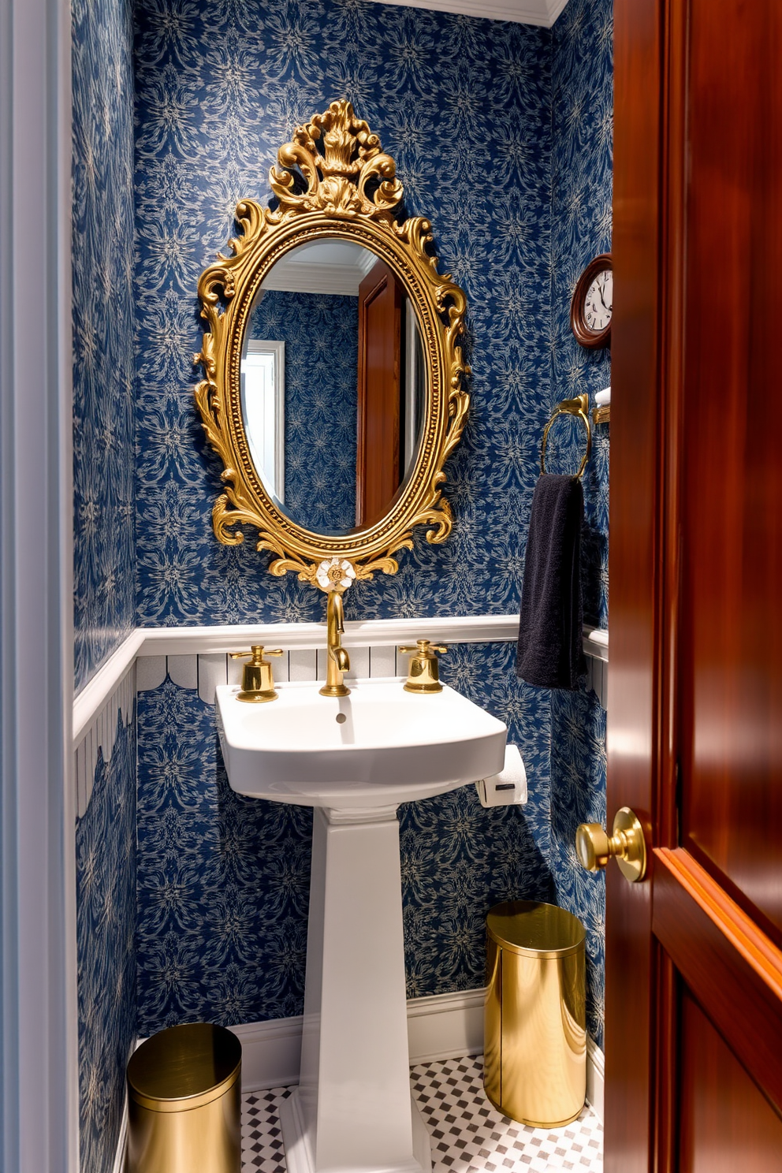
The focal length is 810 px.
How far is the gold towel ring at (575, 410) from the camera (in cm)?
174.6
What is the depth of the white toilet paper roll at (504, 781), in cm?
181.3
